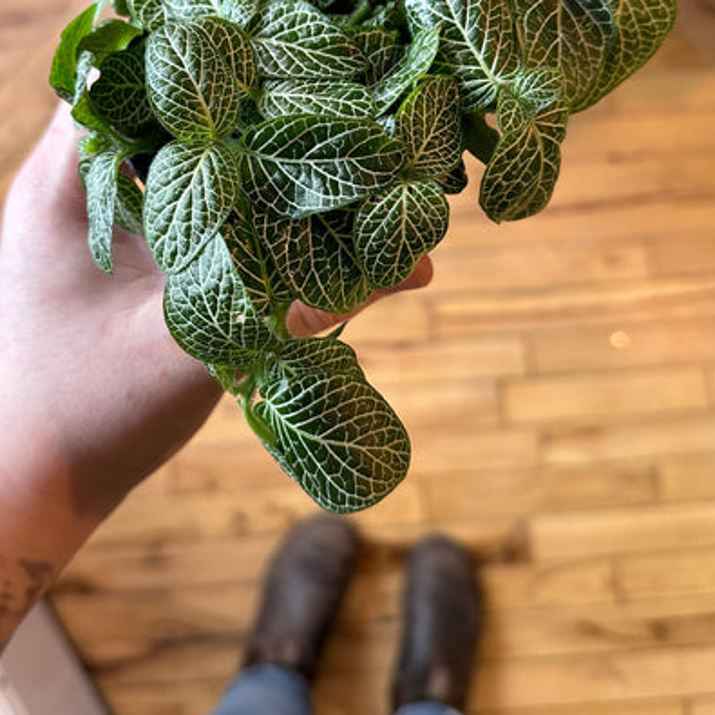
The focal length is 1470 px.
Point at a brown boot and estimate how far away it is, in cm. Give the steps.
Location: (438, 625)
Endpoints: (431, 697), (446, 538)
Apparent span = sqrt((446 - 431)^2 + (697 - 538)^2) = 160 px
True span ≈ 19.9 cm
Depth = focal length * true span / apparent span = 1470 * 19.9 / 160 = 182.8 cm
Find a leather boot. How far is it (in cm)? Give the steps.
Location: (303, 594)
Endpoints: (274, 663), (335, 516)
Apparent span = sqrt((335 - 274)^2 + (663 - 516)^2) = 159 px
True span ≈ 20.1 cm
Depth = focal length * true span / apparent span = 1470 * 20.1 / 159 = 185.8 cm
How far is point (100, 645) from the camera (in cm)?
191.4
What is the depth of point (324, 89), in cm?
103.2
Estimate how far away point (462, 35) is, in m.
1.041
